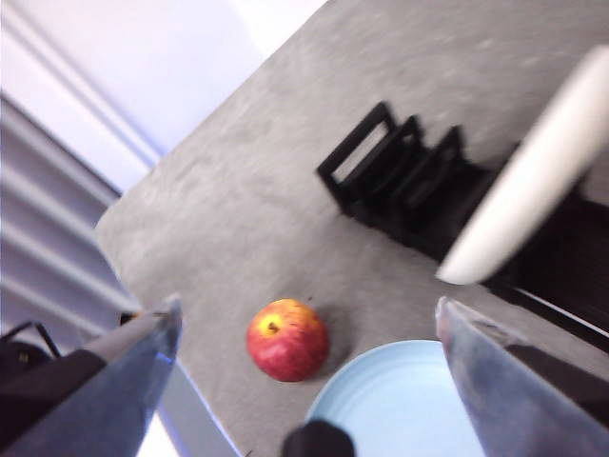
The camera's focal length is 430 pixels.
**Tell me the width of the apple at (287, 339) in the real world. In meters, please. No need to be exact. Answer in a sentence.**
The real width of the apple at (287, 339) is roughly 0.08 m.

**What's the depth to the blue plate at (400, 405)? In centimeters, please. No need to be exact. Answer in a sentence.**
In camera coordinates, the blue plate at (400, 405) has a depth of 36 cm.

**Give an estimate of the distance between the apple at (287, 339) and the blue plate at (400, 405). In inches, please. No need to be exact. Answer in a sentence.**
The actual distance between the apple at (287, 339) and the blue plate at (400, 405) is close to 4 in.

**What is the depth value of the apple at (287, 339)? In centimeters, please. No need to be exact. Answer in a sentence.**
The apple at (287, 339) has a depth from the camera of 38 cm.

